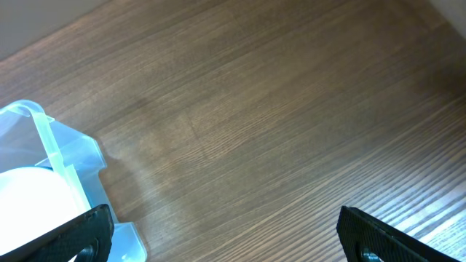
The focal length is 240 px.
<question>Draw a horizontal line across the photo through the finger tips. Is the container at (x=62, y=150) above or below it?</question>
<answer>above</answer>
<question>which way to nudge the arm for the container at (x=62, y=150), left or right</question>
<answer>left</answer>
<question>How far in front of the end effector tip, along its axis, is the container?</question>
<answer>roughly 7.1 inches</answer>
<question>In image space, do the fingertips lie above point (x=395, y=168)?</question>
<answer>no</answer>
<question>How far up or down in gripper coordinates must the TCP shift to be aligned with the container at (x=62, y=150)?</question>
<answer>2.8 inches down</answer>
